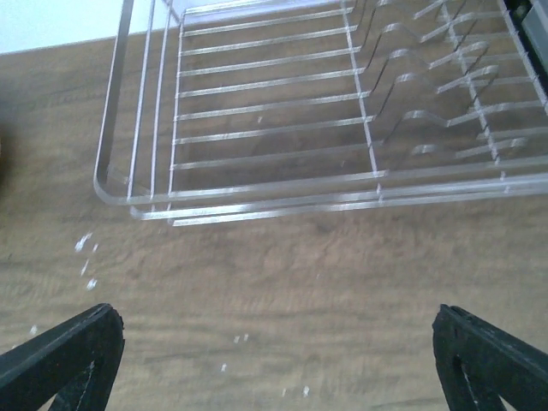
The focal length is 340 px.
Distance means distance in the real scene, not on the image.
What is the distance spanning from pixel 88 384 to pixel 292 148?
11.76 inches

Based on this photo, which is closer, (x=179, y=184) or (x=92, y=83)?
(x=179, y=184)

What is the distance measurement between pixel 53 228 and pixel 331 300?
0.954 ft

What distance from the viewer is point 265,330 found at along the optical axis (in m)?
0.289

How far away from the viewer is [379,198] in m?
0.321

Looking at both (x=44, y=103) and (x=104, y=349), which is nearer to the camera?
(x=104, y=349)

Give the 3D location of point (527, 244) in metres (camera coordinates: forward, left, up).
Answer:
(0.293, -0.226, -0.035)

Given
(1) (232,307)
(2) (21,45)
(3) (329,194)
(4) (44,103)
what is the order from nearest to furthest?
(1) (232,307) < (3) (329,194) < (4) (44,103) < (2) (21,45)

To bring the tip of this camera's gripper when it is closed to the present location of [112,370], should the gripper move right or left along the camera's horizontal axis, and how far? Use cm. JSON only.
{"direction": "left", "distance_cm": 4.5}

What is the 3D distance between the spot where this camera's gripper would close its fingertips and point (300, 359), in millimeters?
207

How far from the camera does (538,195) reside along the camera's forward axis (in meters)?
0.308

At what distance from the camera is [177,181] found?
352 millimetres

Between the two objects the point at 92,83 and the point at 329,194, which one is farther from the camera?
the point at 92,83

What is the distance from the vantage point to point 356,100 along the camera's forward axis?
0.367 metres

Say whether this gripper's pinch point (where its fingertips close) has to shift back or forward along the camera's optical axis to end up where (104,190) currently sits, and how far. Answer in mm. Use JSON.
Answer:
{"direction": "forward", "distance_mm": 132}

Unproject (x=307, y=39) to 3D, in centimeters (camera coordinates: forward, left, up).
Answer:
(40.7, -4.3, 20.3)

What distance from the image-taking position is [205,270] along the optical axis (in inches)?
12.34

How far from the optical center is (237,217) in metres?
0.329

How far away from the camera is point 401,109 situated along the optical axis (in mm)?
358

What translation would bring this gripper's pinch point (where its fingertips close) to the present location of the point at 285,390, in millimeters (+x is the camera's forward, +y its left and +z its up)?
(176, -9, -116)

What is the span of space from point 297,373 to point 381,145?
0.231 meters

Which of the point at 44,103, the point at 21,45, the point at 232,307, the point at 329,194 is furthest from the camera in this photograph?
the point at 21,45

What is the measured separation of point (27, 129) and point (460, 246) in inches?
19.32

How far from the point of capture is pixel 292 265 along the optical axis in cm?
30.7

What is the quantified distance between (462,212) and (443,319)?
0.258m

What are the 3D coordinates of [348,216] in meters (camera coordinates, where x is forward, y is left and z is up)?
(0.320, -0.072, -0.010)
